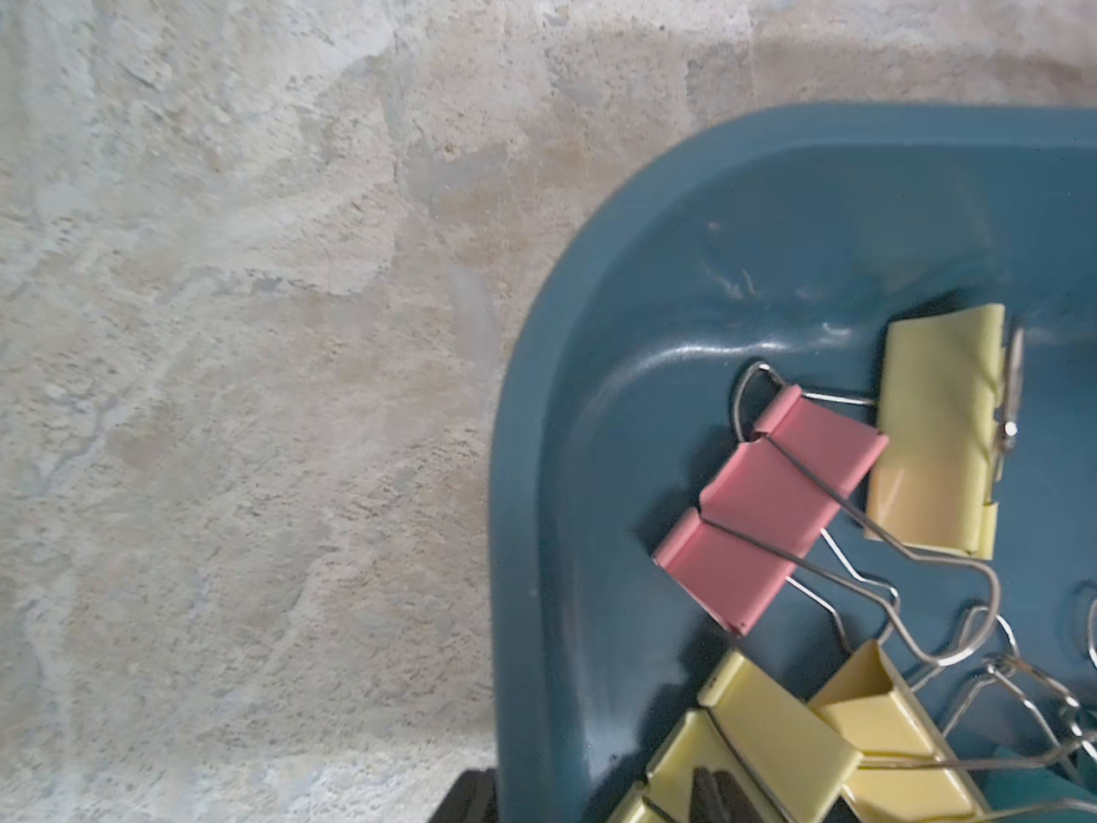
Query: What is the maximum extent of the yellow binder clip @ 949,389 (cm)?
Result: 5 centimeters
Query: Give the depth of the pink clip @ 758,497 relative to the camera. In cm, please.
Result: 13 centimeters
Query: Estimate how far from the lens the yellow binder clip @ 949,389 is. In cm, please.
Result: 13 centimeters
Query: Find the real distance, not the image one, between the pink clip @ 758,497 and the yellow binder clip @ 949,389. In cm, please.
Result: 5 centimeters
